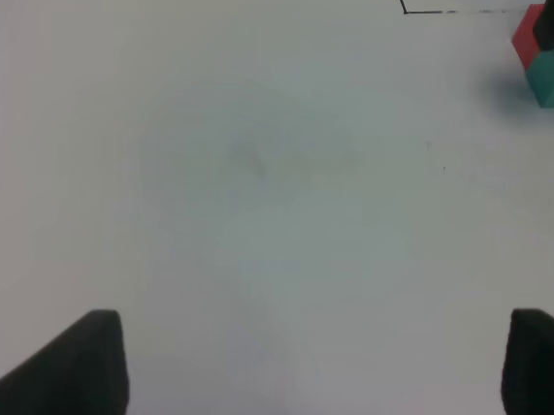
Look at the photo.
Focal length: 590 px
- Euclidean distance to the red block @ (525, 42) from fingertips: 44.8 cm
